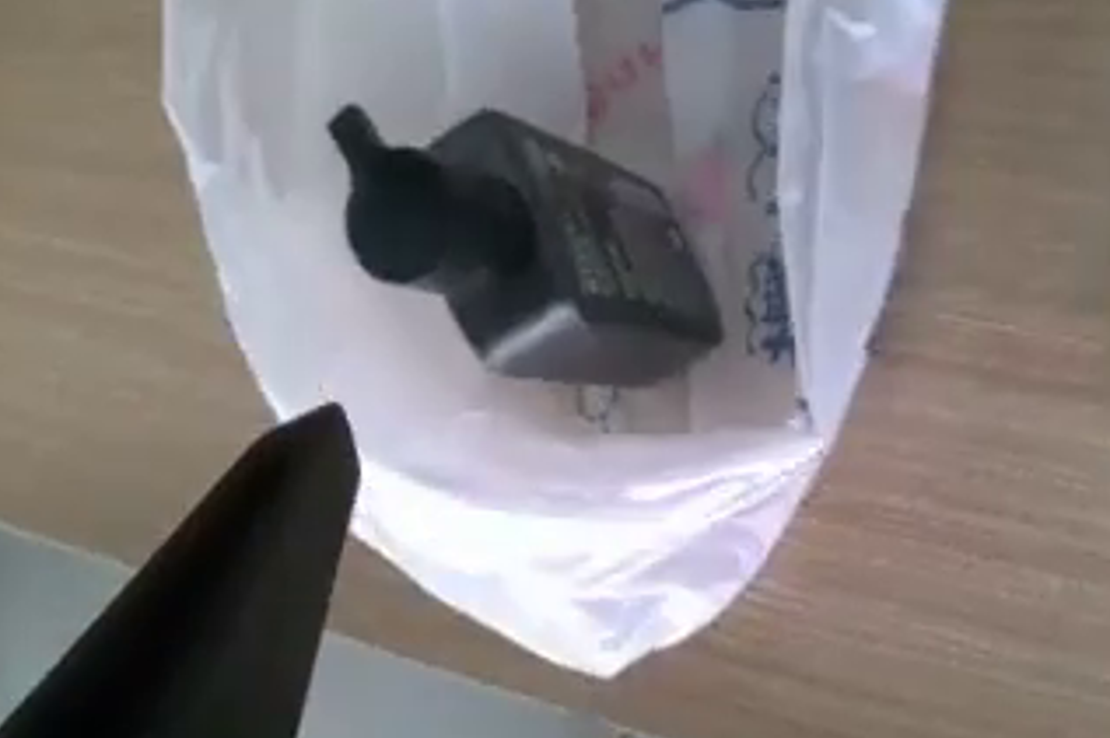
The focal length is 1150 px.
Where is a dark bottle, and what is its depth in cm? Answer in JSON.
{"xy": [495, 218], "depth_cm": 27.5}
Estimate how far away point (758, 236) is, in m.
0.35
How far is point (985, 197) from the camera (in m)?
0.33
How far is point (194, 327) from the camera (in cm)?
44.4
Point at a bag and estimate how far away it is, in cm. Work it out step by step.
Pixel: (691, 15)
Opposite edges: (218, 274), (891, 274)
Span in pixels = 891 − 218 = 673 px
Physical span ≈ 19.5 cm
Distance = focal length × physical span ÷ span in pixels = 1150 × 19.5 ÷ 673 = 33.3 cm
